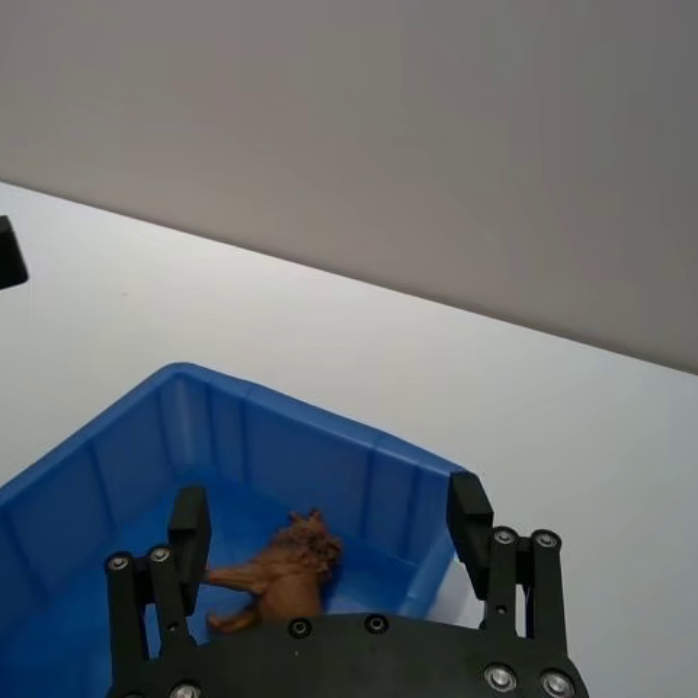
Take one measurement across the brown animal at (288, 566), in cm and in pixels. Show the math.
Real size ≈ 6.5 cm
Edges: (208, 583), (341, 556)
Size in pixels = √((341 - 208)² + (583 - 556)²) = 136 px
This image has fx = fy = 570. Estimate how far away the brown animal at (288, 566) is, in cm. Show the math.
Depth = focal length × real size / size in pixels = 570 × 6.5 / 136 = 27.2 cm
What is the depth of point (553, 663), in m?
0.102
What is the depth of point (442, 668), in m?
0.102
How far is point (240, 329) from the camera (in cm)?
48.6
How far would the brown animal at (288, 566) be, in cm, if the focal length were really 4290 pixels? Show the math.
Depth = focal length × real size / size in pixels = 4290 × 6.5 / 136 = 205.0 cm
